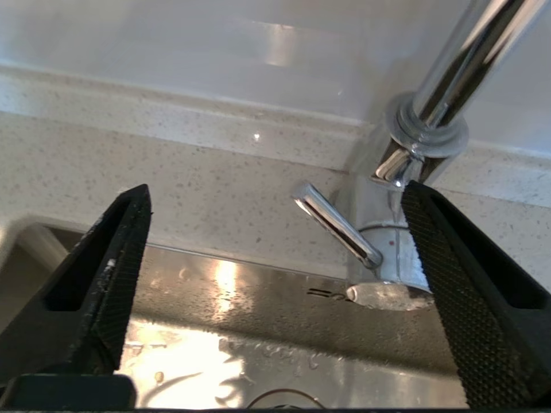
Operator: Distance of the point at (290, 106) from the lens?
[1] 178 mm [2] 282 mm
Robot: [2] 282 mm
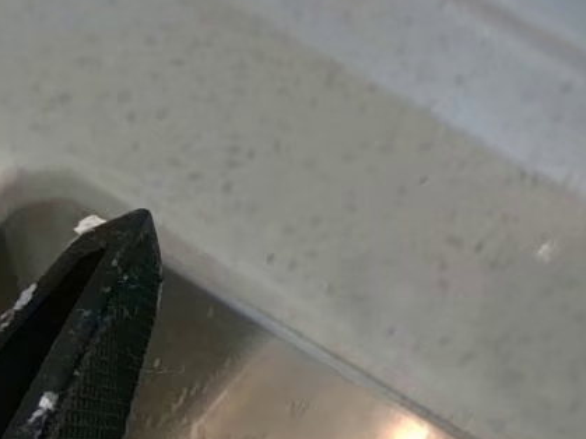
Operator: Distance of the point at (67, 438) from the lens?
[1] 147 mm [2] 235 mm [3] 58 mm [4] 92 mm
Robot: [4] 92 mm
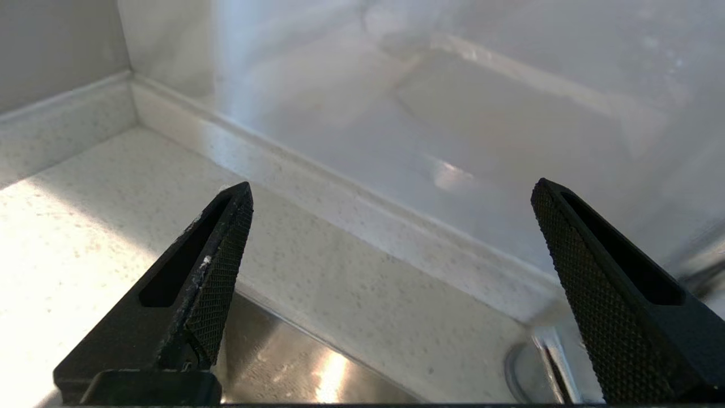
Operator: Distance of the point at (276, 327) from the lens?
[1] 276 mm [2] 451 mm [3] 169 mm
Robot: [1] 276 mm
